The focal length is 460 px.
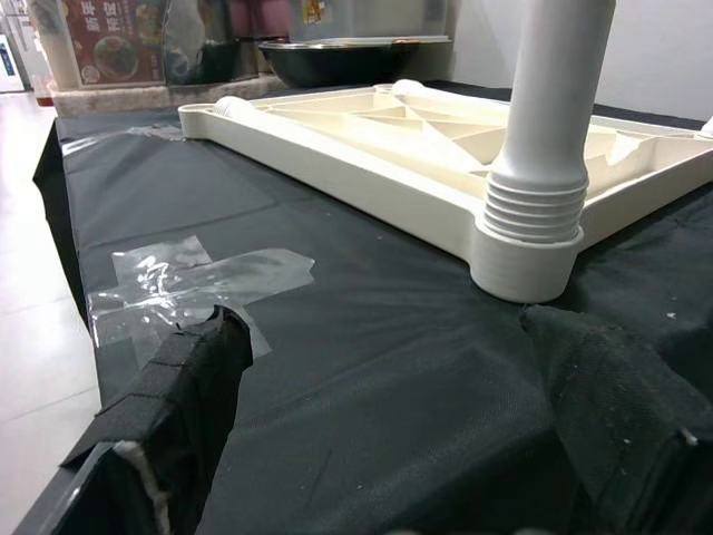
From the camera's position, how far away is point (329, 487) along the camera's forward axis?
138mm

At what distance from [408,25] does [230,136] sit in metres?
0.560

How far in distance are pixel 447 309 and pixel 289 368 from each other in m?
0.083

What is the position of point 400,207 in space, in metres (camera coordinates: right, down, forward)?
(0.027, -0.038, 0.299)

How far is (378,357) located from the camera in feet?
0.628

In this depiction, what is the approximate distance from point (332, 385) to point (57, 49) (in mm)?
1085

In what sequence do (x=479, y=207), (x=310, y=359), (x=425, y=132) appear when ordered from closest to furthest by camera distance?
(x=310, y=359) → (x=479, y=207) → (x=425, y=132)

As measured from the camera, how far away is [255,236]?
0.300 m

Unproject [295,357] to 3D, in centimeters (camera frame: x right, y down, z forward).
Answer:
(-2.7, 3.8, 19.2)

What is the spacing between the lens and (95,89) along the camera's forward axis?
959 mm

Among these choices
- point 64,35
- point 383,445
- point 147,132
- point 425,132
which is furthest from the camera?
point 64,35

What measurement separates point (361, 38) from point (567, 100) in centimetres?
75.0

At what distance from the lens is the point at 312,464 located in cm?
14.5

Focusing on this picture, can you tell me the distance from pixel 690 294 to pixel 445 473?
0.180 m

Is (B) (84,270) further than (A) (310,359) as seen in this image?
Yes

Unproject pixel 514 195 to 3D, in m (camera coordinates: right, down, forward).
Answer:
(0.071, -0.033, 0.210)

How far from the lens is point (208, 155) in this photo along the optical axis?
474 mm

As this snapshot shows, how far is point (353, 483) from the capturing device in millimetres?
139

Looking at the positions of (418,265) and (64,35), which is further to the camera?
(64,35)

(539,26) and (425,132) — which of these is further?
(425,132)

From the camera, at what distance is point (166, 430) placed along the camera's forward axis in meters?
0.066

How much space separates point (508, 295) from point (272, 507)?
14.6 cm

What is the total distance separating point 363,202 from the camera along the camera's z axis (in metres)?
0.329
